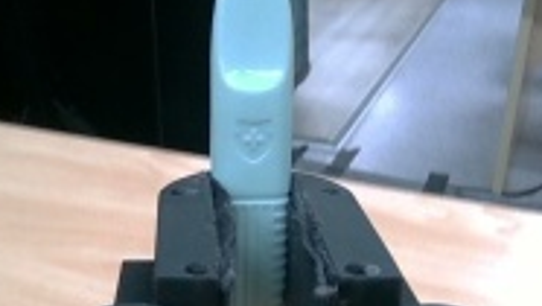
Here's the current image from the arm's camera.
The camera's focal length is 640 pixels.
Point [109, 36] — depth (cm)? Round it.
Approximately 134cm.

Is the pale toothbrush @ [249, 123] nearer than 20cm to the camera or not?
Yes

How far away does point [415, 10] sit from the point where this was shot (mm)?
Looks like 2769mm.

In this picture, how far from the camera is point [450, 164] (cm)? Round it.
I'd estimate 167cm.

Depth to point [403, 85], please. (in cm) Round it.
Somewhere near 210cm.

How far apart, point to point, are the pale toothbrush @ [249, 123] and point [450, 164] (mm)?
Straight line: 1647mm.

